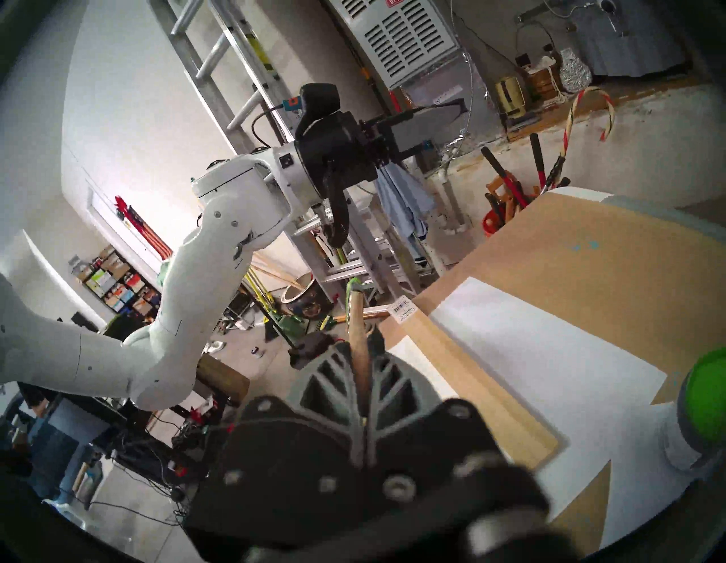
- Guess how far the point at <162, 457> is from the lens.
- 1317 millimetres
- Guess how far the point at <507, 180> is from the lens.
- 1114 millimetres
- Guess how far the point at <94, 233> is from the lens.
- 3697 millimetres
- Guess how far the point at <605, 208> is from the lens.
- 347 millimetres
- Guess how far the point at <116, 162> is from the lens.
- 2246 millimetres
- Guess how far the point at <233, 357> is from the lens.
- 2697 millimetres
